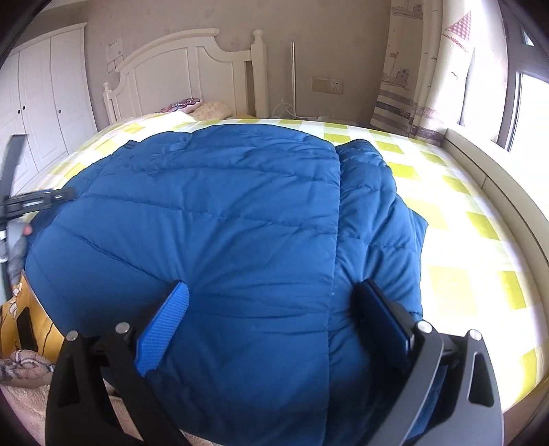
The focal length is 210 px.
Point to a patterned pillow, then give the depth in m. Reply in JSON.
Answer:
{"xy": [179, 105], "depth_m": 0.950}

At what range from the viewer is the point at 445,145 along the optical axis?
0.418m

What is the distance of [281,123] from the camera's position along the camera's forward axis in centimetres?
47.6

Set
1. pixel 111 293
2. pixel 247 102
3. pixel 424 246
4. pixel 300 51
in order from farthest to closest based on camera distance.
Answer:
1. pixel 247 102
2. pixel 300 51
3. pixel 424 246
4. pixel 111 293

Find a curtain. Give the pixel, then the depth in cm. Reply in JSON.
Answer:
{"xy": [412, 75], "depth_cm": 56.0}

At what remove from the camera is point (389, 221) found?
0.122 metres

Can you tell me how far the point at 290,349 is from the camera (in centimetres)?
8.1

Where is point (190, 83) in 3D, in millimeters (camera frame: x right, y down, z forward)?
(-546, -942, 1073)

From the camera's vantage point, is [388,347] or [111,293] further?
[111,293]

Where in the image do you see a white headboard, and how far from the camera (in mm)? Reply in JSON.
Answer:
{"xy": [185, 69], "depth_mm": 1005}

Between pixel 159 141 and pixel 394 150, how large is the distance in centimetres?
43.0

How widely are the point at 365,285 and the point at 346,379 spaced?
46 mm

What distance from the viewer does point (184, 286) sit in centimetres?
9.8

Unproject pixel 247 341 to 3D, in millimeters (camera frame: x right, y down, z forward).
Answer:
(-12, 51, 84)

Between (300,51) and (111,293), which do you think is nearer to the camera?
(111,293)

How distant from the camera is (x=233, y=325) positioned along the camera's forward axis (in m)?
0.090

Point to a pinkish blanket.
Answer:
[23, 371]

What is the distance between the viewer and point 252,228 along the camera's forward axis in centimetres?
12.1

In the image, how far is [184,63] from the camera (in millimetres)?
978

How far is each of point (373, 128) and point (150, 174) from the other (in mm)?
961

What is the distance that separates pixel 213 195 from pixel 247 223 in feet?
0.121
